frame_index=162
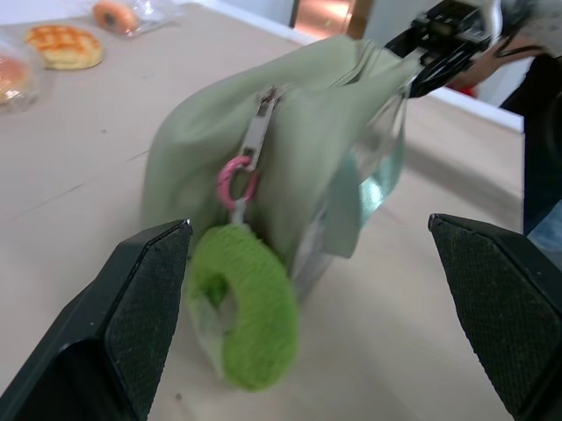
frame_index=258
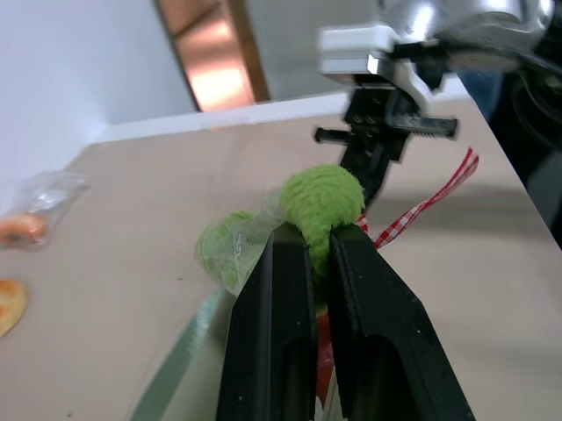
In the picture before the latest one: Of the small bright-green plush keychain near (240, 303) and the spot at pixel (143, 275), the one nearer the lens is the spot at pixel (143, 275).
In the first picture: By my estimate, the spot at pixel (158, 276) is 3.0 inches from the camera.
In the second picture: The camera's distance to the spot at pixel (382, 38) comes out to 7.6 inches.
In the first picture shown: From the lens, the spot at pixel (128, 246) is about 3.0 inches away.
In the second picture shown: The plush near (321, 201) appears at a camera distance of 3.3 inches.
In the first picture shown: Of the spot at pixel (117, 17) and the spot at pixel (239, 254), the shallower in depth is the spot at pixel (239, 254).
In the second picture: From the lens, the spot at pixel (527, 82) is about 11.1 inches away.
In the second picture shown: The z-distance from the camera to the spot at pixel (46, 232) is 19.2 inches.
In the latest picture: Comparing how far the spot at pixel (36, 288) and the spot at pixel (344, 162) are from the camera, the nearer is the spot at pixel (344, 162).
